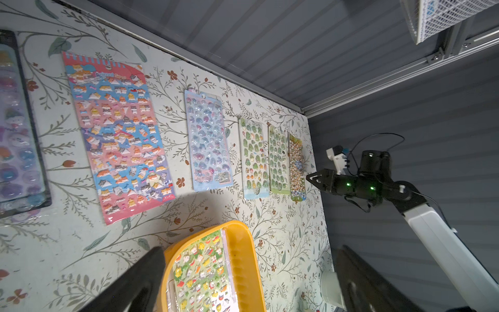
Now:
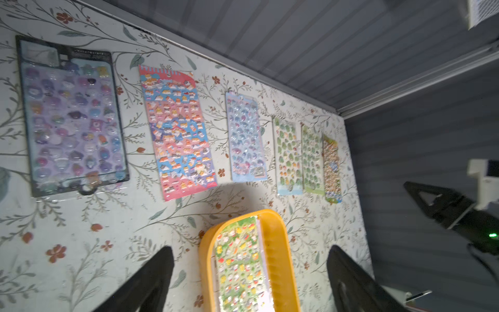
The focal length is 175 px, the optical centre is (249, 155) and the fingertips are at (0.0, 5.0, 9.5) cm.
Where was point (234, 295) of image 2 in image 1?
out of view
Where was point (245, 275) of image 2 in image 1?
[210, 293]
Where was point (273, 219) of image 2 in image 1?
[239, 229]
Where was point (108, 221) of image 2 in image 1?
[18, 264]
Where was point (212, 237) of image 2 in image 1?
[169, 260]
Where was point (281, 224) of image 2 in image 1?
[248, 233]
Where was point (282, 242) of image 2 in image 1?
[249, 250]
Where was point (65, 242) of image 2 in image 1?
out of view
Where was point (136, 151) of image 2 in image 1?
[62, 166]
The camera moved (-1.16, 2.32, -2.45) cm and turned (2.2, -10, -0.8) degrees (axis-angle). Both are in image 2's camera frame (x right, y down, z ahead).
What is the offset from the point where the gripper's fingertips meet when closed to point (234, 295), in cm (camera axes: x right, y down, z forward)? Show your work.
In image 1: out of view, so can't triangulate
Depth by eye ≈ 29.2 cm
Right of the camera ≈ -2.5 cm
Down from the camera ≈ 21.8 cm
From the fingertips = (right, down, depth) - fingertips = (-2.5, 21.8, 29.2) - (0.0, 5.0, 9.5) = (-2.5, 16.8, 19.7) cm
Would the fingertips close on that exact spot? no
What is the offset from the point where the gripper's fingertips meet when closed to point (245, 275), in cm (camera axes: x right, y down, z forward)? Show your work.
In image 1: (210, 293)
Lens distortion: small
With the camera's turn undone = (210, 293) rotated by (-2.2, 10, 0.8) degrees = (238, 300)
Parallax in y = 300 - 275 = 25 px
Pixels from centre = 300 - 155 = 145 px
Depth = (focal length * move down - pixels from centre * move ahead) / parallax = (175 * 2.32 - 145 * (-2.45)) / 25 = (406 - (-355.25)) / 25 = 761.25 / 25 = 30.4 cm
Right of the camera ≈ -0.6 cm
Down from the camera ≈ 19.5 cm
From the fingertips = (right, down, depth) - fingertips = (-0.6, 19.5, 30.4) - (0.0, 5.0, 9.5) = (-0.6, 14.5, 20.9) cm
Would the fingertips close on that exact spot? no
